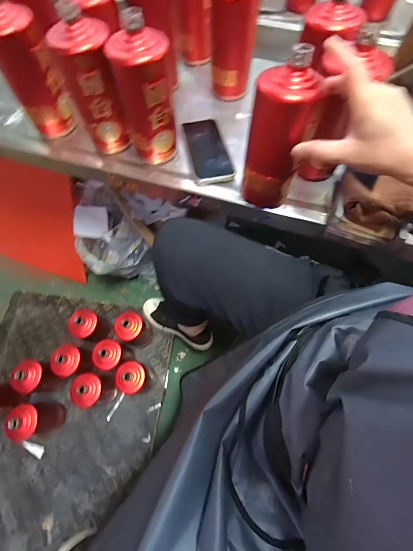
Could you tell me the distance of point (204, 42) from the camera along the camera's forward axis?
594 millimetres

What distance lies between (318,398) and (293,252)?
0.29 meters

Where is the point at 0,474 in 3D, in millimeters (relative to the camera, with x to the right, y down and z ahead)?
(-561, 543, 748)

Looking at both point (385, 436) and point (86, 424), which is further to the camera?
point (86, 424)

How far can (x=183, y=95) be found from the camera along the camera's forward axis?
578mm

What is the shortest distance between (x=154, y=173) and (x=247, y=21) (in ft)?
0.94

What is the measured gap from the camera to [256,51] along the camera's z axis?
639 millimetres

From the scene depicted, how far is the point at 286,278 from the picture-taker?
467mm

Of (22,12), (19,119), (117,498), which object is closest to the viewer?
(22,12)

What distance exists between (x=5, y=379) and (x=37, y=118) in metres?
0.71

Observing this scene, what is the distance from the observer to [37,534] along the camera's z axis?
708 mm

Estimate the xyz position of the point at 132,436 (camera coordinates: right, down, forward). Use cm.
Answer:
(-21.4, 46.6, 79.7)

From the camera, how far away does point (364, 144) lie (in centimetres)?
28.7

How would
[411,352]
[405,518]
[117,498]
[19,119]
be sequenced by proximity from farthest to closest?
[117,498]
[19,119]
[411,352]
[405,518]

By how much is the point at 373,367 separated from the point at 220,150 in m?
0.41

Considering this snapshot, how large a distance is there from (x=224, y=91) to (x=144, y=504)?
0.85 metres

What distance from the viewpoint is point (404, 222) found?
0.39 metres

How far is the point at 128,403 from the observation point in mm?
834

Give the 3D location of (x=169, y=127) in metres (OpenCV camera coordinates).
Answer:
(-0.058, -0.233, 0.432)

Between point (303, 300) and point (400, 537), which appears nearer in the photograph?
point (400, 537)

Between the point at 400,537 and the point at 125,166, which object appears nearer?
the point at 400,537

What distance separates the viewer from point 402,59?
16.54 inches

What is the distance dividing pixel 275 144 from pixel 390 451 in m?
0.34
